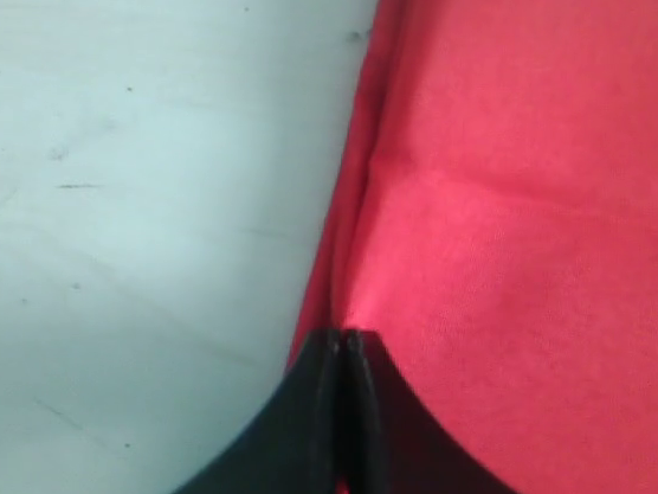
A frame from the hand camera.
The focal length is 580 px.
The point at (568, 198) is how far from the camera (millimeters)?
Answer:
139 mm
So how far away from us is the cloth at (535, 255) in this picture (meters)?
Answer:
0.137 m
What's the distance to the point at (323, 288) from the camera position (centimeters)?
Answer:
13.6 cm
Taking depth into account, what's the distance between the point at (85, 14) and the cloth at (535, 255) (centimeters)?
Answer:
12.4 cm
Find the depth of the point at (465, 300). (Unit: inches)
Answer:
5.3 in
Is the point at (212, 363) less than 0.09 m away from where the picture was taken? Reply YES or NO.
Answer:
NO
